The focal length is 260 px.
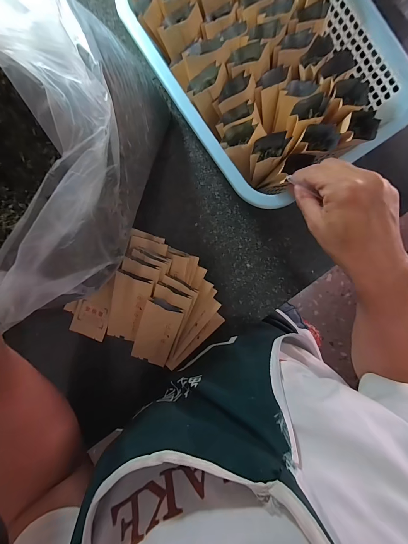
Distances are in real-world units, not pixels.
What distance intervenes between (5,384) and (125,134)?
260 millimetres

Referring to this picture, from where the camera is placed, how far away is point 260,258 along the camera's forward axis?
39.0cm

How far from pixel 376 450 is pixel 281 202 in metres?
0.230

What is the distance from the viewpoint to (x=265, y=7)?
0.920ft

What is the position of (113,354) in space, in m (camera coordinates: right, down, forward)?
(-0.159, 0.142, 0.452)

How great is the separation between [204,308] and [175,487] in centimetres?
20.2

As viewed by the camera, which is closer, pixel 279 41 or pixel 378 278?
pixel 378 278

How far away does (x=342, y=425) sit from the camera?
0.668 ft

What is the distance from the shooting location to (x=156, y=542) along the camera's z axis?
0.180 m

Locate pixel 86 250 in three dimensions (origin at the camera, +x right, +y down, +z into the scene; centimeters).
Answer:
(-11.5, -2.2, 24.7)

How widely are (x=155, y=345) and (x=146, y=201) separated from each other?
0.212m

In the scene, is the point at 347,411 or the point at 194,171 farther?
the point at 194,171

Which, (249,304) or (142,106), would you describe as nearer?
(142,106)

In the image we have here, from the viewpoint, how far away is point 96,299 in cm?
36.8

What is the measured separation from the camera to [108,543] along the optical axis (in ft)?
0.656

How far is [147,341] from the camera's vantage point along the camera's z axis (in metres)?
0.368

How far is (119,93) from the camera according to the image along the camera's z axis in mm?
245

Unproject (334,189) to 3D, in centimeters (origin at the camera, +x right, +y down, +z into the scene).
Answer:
(11.6, -7.5, 23.0)

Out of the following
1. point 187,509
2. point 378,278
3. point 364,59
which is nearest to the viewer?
point 187,509

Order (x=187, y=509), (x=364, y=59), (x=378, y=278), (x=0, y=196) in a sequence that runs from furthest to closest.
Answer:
(x=364, y=59) > (x=0, y=196) > (x=378, y=278) > (x=187, y=509)

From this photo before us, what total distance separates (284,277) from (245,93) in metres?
0.249

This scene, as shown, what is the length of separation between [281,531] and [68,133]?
33.8cm

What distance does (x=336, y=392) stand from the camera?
9.13 inches
